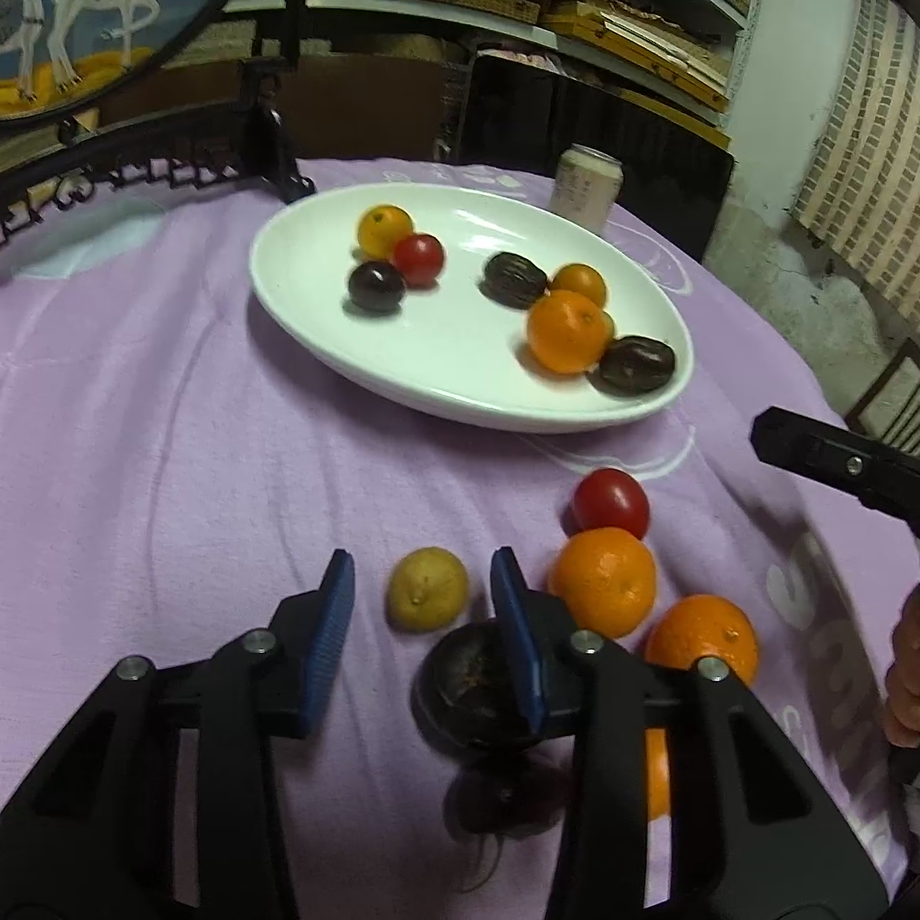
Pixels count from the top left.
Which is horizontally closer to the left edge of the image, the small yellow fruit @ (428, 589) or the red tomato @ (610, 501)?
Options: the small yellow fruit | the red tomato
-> the small yellow fruit
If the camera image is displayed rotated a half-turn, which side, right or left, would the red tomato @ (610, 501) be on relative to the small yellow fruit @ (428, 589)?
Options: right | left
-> left
